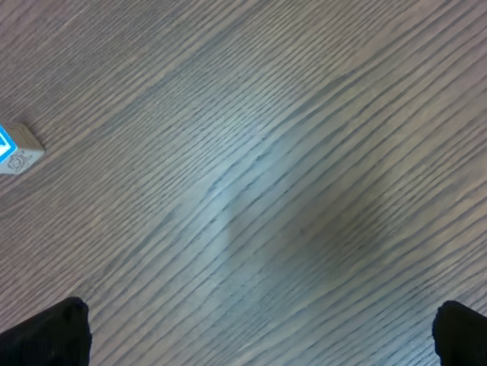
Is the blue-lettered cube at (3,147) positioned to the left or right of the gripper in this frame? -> left
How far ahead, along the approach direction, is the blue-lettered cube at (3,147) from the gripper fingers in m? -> 0.166 m
